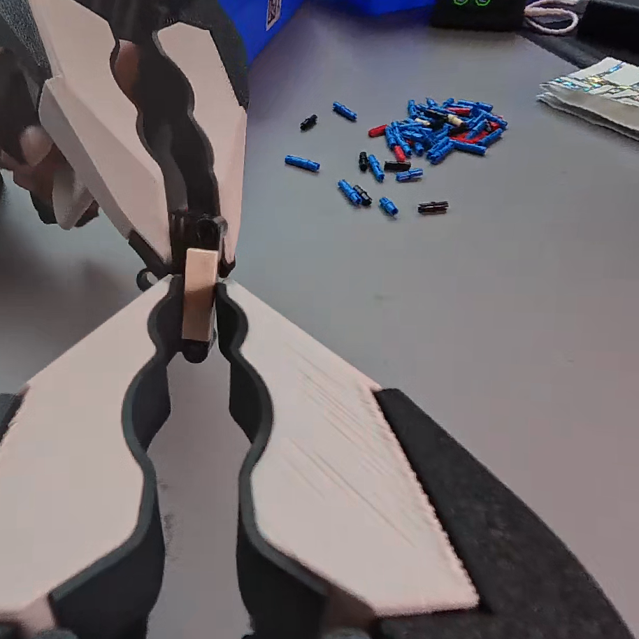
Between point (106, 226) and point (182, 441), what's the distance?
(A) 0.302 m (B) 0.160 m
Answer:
(B) 0.160 m
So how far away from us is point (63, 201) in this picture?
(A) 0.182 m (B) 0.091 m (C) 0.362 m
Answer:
(A) 0.182 m
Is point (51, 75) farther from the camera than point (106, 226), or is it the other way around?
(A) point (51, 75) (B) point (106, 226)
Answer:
(B) point (106, 226)
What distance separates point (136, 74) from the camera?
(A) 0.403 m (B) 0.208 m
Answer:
(B) 0.208 m
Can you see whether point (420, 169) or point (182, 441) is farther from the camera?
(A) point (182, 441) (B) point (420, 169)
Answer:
(B) point (420, 169)
